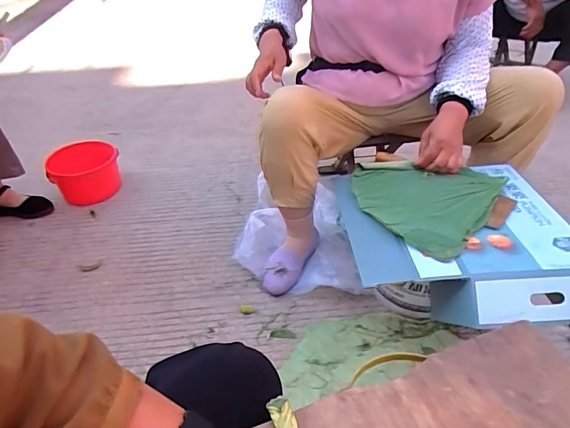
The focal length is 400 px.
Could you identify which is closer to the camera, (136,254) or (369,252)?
(369,252)

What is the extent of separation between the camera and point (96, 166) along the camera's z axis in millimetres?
1232

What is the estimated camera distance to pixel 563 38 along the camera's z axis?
66.44 inches

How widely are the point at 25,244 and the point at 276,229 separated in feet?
2.470

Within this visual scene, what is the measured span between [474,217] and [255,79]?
1.809 feet

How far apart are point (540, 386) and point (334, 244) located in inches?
27.53

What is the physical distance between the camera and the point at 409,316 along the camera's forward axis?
3.141 ft

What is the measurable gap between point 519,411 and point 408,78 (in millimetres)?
802

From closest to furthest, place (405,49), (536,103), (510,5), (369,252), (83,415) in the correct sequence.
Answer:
(83,415) → (369,252) → (536,103) → (405,49) → (510,5)

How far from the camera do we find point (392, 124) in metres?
1.073

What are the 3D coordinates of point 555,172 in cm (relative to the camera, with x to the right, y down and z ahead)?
(90.6, -13.9, 138.2)

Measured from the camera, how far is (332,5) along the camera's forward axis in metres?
0.966

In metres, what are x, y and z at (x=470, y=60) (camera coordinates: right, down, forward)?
(0.437, -0.361, 0.967)

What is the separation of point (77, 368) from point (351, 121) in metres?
0.870

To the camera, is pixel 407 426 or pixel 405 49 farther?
pixel 405 49

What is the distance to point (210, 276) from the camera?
42.01 inches

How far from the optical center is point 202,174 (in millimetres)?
1450

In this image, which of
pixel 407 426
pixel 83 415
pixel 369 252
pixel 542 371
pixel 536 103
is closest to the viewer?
pixel 83 415

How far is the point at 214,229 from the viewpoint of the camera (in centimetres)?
121.8

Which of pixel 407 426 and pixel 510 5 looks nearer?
pixel 407 426

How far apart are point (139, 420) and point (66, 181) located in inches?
45.00

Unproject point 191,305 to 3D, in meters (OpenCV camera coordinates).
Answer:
(-0.233, 0.229, 0.995)

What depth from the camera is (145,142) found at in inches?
64.33
